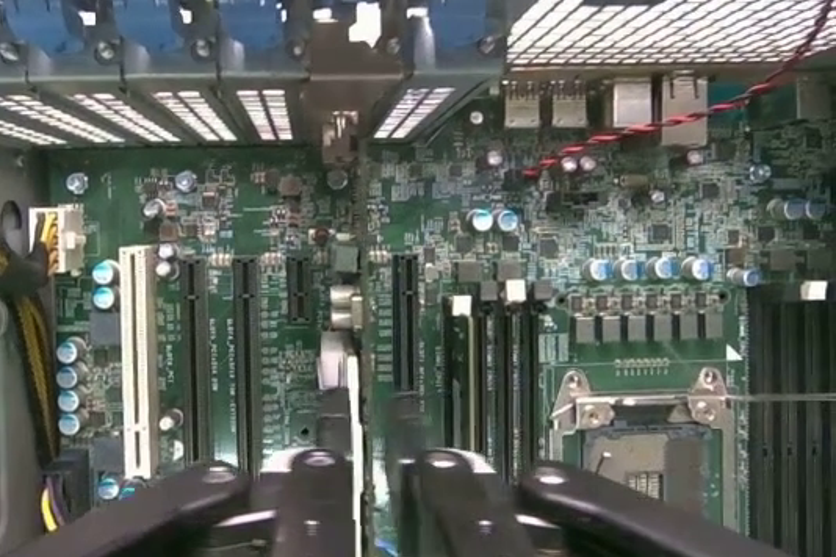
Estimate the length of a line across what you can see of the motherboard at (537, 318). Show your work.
Actual span ≈ 28.6 cm
Edge pixels: (58, 380), (809, 283)
Span in the image = √((809 - 58)² + (380 - 283)²) = 757 px
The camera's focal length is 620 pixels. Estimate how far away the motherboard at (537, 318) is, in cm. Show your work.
Distance = focal length × actual span / span in the image = 620 × 28.6 / 757 = 23.4 cm
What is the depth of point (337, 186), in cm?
24.0
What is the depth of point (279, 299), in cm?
24.0
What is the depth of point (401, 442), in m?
0.126
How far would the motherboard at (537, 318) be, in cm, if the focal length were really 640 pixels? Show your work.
Distance = focal length × actual span / span in the image = 640 × 28.6 / 757 = 24.2 cm
